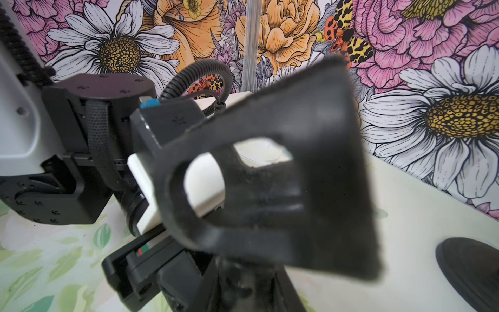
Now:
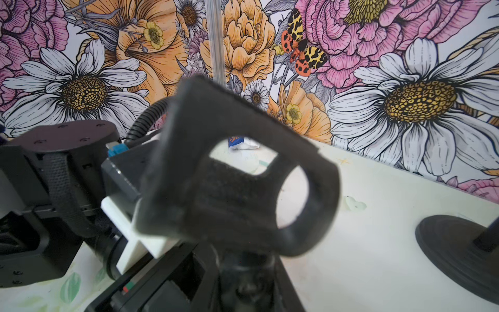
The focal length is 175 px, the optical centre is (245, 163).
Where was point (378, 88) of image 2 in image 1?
[424, 95]
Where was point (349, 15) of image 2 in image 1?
[409, 8]
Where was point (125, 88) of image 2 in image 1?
[158, 55]
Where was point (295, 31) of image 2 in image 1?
[342, 18]
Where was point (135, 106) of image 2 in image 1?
[164, 75]
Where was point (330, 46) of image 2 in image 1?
[378, 41]
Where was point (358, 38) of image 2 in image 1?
[414, 35]
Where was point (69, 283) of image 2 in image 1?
[101, 231]
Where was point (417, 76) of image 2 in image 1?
[473, 88]
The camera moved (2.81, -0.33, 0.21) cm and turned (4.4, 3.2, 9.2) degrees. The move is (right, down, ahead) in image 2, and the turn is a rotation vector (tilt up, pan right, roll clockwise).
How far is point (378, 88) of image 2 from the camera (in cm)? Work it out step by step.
In image 1: (424, 95)
Lens distortion: small, but non-square pixels can throw off triangulation
Estimated depth ~ 39.3 cm
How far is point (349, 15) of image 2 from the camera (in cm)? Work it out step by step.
In image 1: (409, 8)
Lens distortion: small, but non-square pixels can throw off triangulation
Estimated depth ~ 38.0 cm
